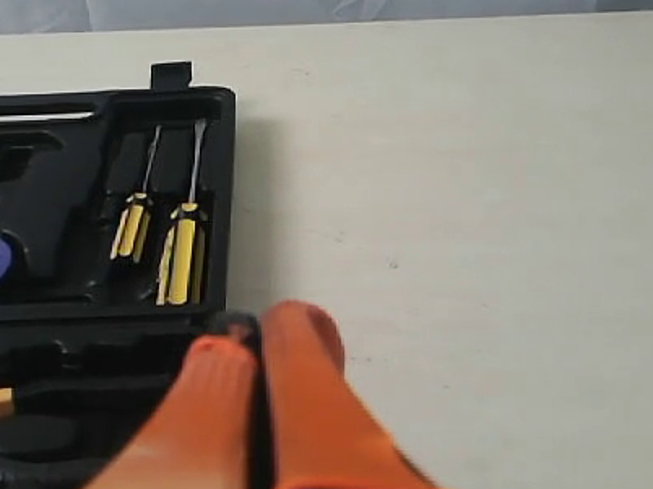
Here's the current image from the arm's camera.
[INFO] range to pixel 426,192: 45.5cm
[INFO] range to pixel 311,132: 51.0cm
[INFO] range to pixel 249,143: 50.0cm
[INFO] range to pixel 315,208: 44.4cm
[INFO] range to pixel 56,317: 35.6cm
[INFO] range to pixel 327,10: 73.6cm
